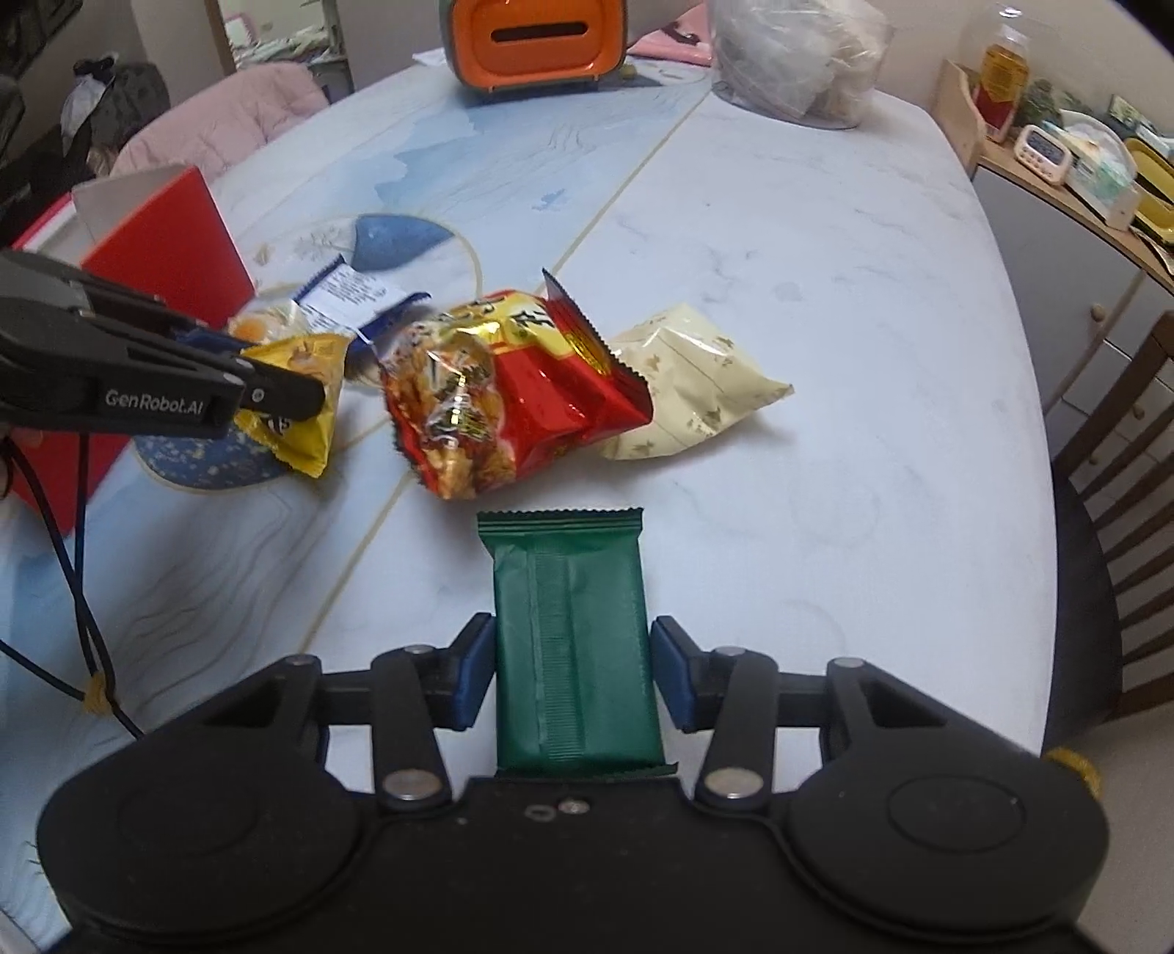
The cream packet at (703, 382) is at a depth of 21.1 centimetres.
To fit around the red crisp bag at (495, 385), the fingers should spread 8.1 centimetres.
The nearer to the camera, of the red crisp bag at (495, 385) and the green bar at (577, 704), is the green bar.
